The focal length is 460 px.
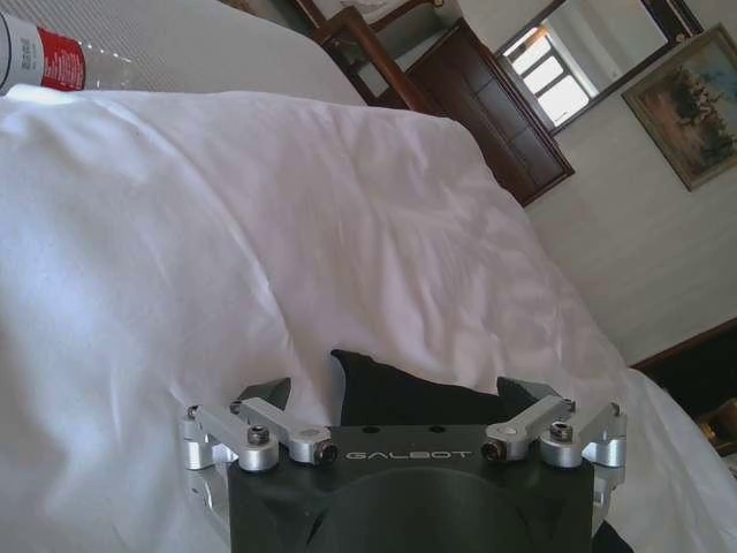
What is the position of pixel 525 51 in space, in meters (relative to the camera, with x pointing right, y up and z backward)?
(1.036, 1.550, -3.018)

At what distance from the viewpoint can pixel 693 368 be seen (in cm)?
322.3

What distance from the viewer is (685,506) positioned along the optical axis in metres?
0.81

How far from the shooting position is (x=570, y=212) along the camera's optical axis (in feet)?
10.79

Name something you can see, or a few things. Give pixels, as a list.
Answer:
- black sleeve (402, 404)

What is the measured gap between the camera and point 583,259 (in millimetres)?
3364

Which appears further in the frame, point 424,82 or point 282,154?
point 424,82

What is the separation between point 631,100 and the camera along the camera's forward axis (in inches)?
116.60

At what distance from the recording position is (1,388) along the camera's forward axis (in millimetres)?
123

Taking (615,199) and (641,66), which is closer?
(641,66)

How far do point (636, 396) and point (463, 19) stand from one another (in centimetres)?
244.8

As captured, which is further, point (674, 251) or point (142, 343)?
point (674, 251)

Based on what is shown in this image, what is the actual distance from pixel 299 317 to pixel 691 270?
374.2cm

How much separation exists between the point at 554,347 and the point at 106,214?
0.69 meters

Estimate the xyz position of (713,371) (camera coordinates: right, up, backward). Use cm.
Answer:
(241.3, -62.7, -317.1)

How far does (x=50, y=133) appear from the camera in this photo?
6.63 inches

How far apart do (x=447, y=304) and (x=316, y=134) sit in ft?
0.67

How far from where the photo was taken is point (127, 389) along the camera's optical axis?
0.15 m
